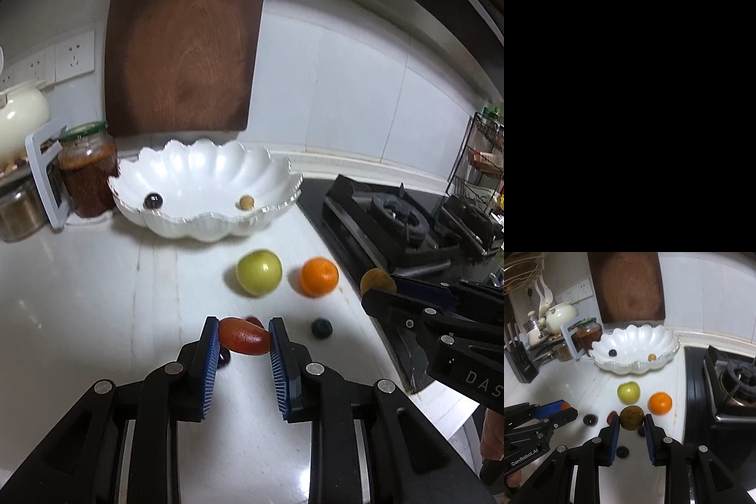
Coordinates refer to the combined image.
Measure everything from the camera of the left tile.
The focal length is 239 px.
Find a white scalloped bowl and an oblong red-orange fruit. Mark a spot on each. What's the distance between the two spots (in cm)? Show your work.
White scalloped bowl: pixel (203, 170), depth ~ 42.9 cm
Oblong red-orange fruit: pixel (244, 337), depth ~ 11.1 cm
Offset across the image ~ 22.6 cm
Depth offset = 42.9 - 11.1 = 31.8 cm
Distance = sqrt(offset across the image**2 + depth offset**2) = sqrt(22.6**2 + 31.8**2) = 39.0 cm
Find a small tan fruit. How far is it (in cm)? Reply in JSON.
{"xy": [247, 202], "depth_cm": 34.6}
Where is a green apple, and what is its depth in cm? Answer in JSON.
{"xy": [258, 272], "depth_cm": 22.9}
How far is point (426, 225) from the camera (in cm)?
32.3
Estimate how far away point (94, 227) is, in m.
0.315
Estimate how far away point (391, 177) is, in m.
0.575
